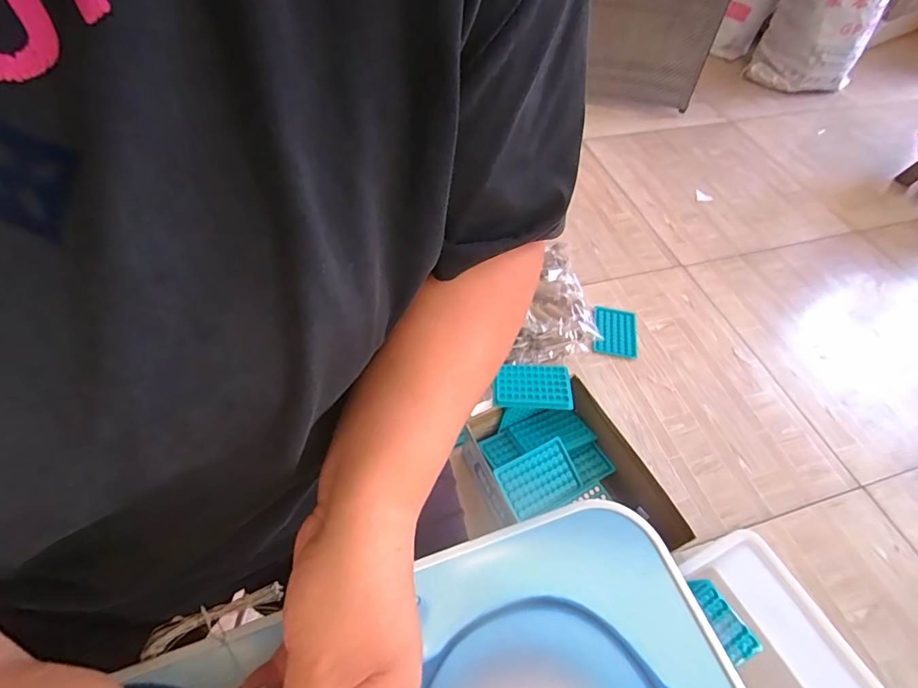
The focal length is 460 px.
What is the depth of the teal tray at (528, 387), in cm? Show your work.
Edges: (492, 386), (571, 388)
Real size: about 13.8 cm
Size in the image = sqrt((571 - 492)^2 + (388 - 386)^2) = 79 px
Distance = focal length * real size / size in the image = 460 * 13.8 / 79 = 80.4 cm
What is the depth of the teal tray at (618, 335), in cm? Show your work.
Edges: (615, 308), (615, 356)
Real size: about 10.9 cm
Size in the image = 356 - 308 = 48 px
Distance = focal length * real size / size in the image = 460 * 10.9 / 48 = 104.5 cm
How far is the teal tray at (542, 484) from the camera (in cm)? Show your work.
Edges: (505, 499), (573, 464)
Real size: about 12.6 cm
Size in the image = sqrt((573 - 505)^2 + (499 - 464)^2) = 76 px
Distance = focal length * real size / size in the image = 460 * 12.6 / 76 = 76.3 cm
